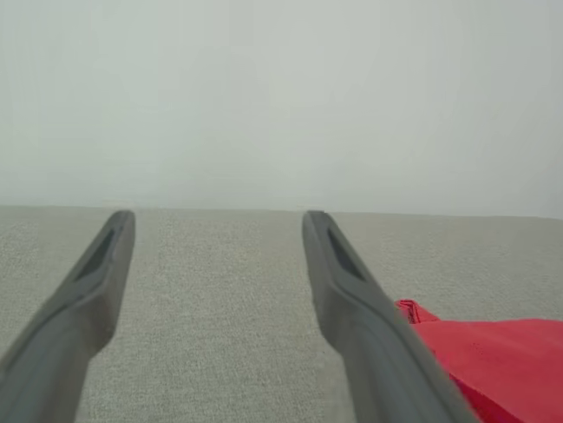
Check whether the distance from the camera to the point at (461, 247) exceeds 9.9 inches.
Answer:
Yes
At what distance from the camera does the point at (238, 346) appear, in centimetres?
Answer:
28.5 centimetres.
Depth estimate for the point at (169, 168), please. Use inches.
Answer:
The depth is 24.3 inches.
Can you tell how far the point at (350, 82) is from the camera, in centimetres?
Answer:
65.3 centimetres from the camera.
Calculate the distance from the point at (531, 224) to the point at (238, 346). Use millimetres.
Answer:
I get 483 millimetres.
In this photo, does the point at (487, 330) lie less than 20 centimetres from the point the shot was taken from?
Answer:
No
